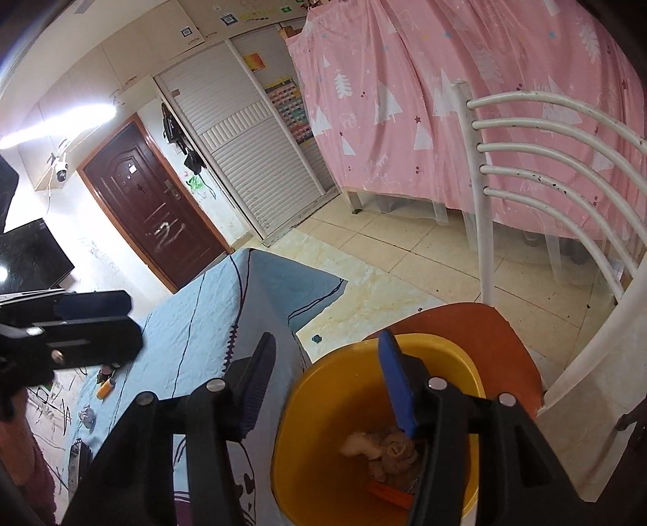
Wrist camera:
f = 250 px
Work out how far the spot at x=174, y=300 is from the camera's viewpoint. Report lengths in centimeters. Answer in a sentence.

From the lens, the spot at x=174, y=300 is about 36.3 cm away.

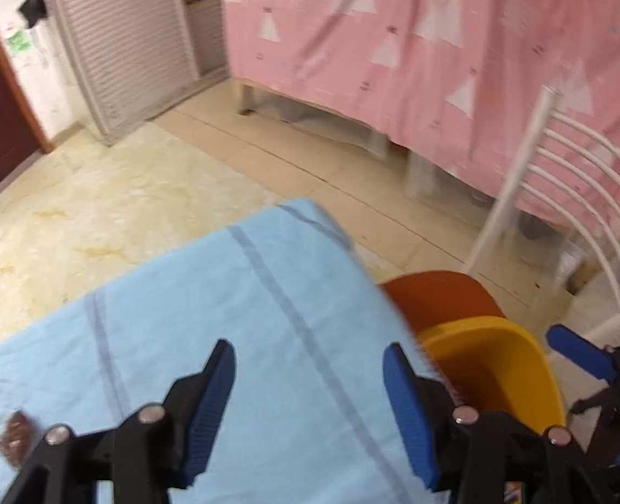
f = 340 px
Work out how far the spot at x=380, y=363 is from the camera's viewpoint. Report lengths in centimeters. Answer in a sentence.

From the lens, the spot at x=380, y=363 is about 24.3 cm away.

